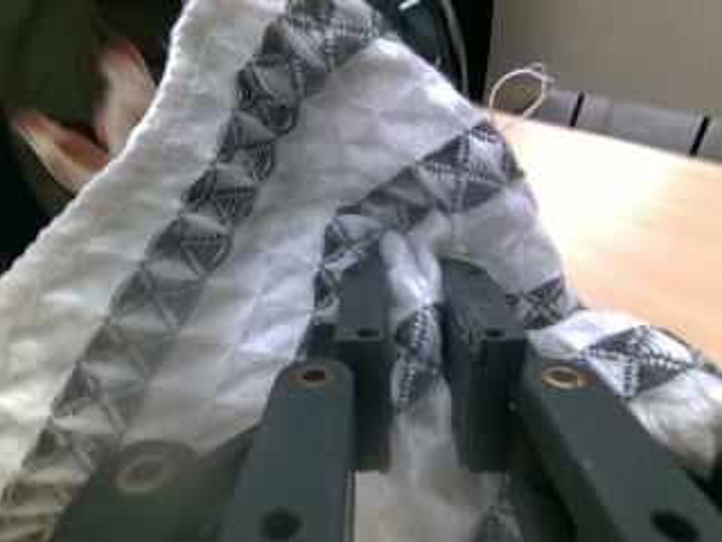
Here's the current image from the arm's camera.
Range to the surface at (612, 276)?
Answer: 301mm.
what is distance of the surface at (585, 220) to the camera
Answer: 349mm.
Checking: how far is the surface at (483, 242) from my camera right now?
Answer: 97mm.
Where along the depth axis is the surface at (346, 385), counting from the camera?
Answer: 68mm.
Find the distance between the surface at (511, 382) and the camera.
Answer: 75mm.
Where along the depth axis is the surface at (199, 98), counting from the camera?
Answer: 92mm.
